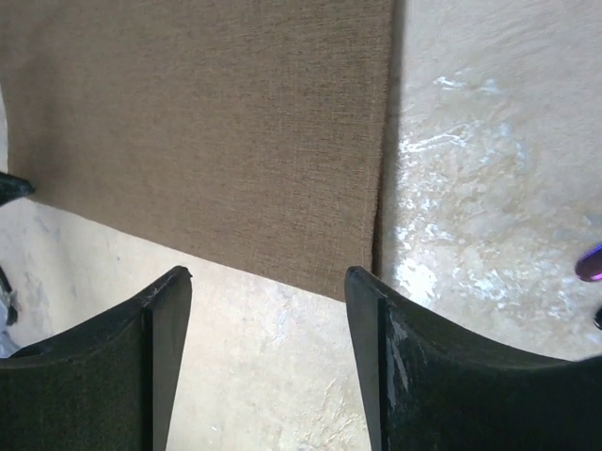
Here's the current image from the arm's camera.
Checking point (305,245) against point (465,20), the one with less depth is point (465,20).
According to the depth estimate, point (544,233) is 173 millimetres from the camera.
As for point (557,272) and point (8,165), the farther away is point (8,165).
